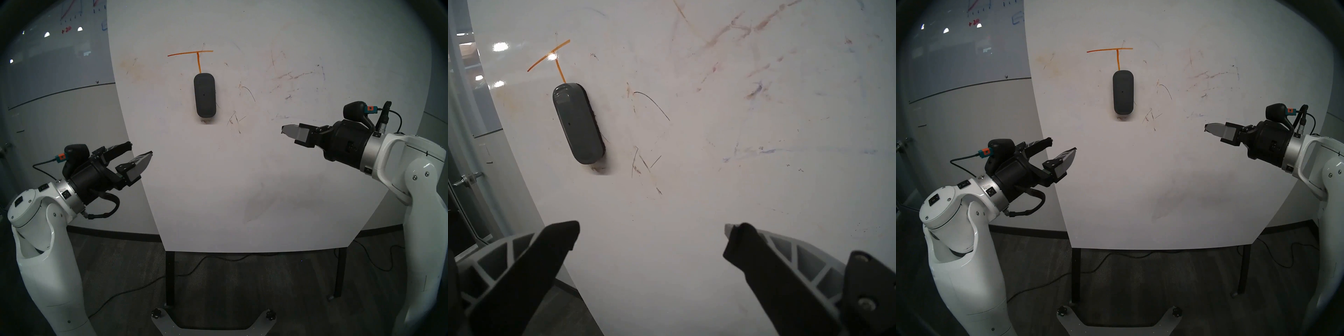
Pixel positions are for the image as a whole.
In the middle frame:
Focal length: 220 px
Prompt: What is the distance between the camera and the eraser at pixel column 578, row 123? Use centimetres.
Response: about 32.2 centimetres

